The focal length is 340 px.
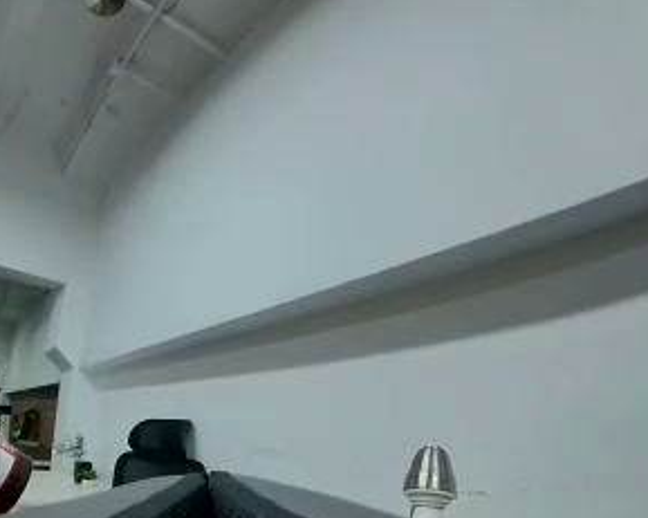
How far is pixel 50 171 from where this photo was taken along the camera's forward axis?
2288 mm

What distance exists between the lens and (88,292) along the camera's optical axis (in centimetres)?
218.4

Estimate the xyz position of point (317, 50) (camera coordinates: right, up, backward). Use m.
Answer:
(0.015, 0.821, -1.296)

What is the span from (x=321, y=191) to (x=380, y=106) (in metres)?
0.303

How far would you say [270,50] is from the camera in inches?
60.51

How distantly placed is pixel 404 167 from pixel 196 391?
3.774 feet

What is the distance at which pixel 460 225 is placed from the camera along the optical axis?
0.760 m

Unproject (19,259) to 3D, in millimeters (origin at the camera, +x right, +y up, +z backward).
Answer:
(-2212, 78, -1845)

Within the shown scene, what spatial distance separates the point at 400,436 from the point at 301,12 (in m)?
1.732

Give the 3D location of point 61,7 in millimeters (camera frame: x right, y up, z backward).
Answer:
(-1422, 1646, -1452)

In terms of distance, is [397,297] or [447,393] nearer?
[447,393]

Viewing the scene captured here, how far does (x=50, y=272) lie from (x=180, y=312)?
165.4cm

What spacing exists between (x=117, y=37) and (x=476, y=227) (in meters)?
2.292

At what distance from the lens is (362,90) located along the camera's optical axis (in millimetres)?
1076

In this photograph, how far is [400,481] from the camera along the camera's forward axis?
756mm

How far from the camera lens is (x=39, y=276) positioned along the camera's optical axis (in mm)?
1949

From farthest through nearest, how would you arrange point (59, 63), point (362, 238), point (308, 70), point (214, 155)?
point (59, 63) → point (214, 155) → point (308, 70) → point (362, 238)

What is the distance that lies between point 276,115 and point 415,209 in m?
0.758

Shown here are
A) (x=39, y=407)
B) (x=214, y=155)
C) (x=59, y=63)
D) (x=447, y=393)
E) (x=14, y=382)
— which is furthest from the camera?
(x=14, y=382)

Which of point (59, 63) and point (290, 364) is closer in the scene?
point (290, 364)

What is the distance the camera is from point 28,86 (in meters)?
1.796

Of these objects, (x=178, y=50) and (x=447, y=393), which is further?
(x=178, y=50)

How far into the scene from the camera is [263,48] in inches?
62.36
